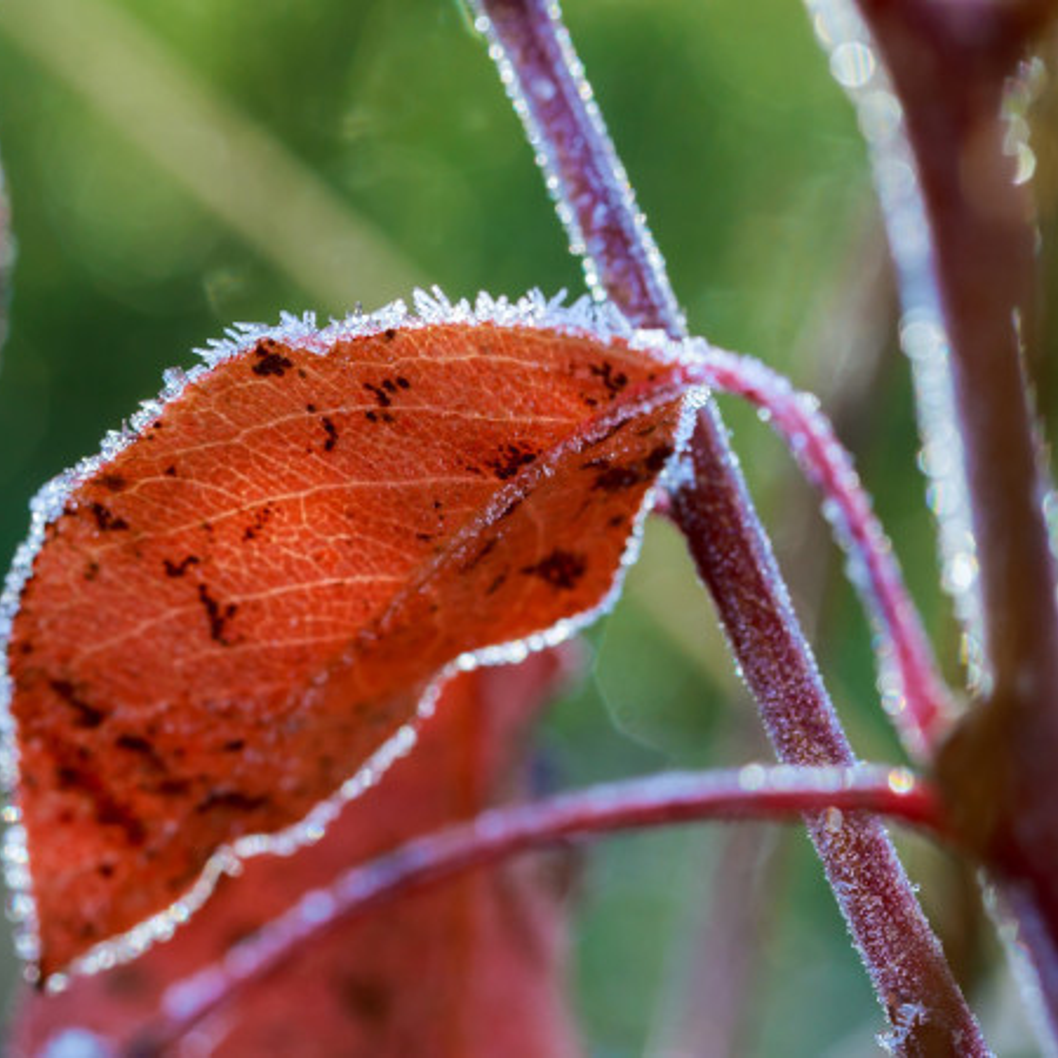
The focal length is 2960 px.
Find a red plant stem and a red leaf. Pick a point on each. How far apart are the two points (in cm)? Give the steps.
Red plant stem: at (854, 537), depth ~ 12.7 cm
Red leaf: at (299, 588), depth ~ 13.5 cm
Offset across the image ~ 2.4 cm
Depth offset = 13.5 - 12.7 = 0.8 cm
Total distance = sqrt(offset across the image**2 + depth offset**2) = sqrt(2.4**2 + 0.8**2) = 2.5 cm
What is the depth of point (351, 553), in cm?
13.5
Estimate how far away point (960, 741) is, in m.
0.107
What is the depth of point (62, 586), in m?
0.135
